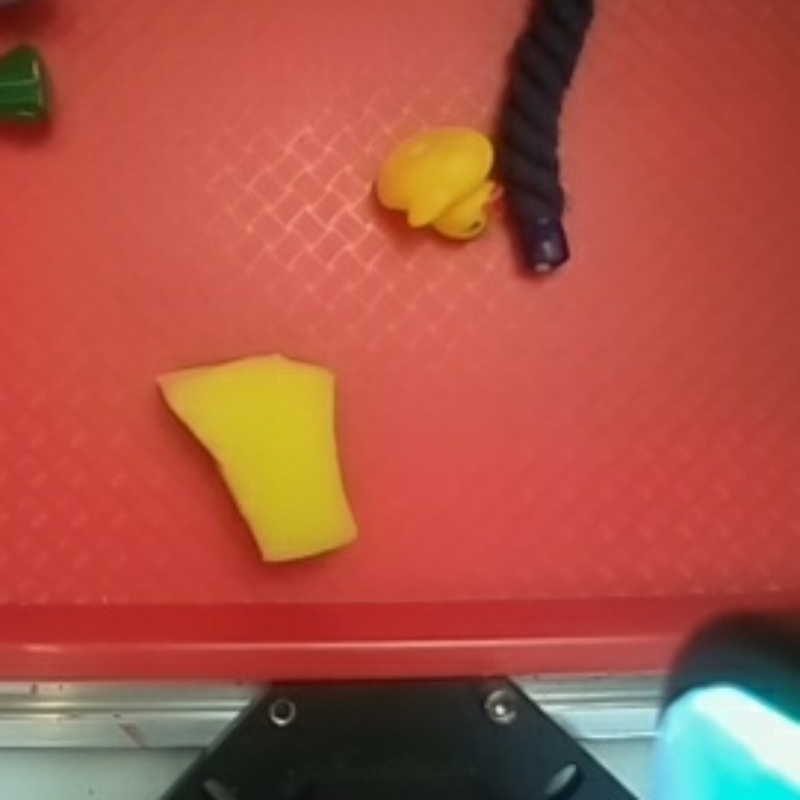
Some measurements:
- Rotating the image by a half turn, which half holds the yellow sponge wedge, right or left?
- right
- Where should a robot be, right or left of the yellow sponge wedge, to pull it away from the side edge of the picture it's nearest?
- right
